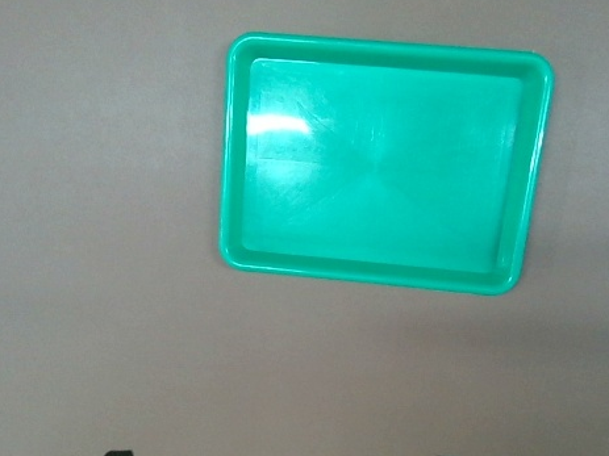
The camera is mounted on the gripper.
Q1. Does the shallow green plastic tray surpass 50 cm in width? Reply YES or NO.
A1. NO

